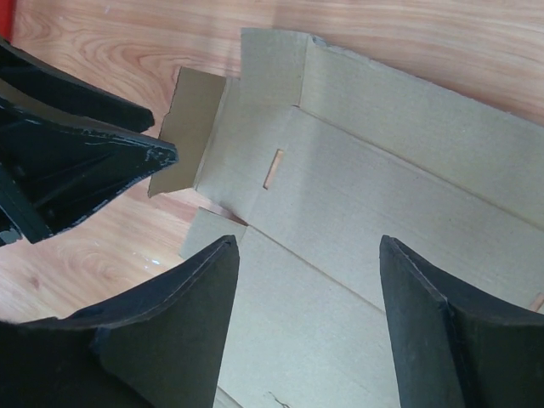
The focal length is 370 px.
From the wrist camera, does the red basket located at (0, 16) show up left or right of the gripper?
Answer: left
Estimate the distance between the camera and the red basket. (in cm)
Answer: 35.4
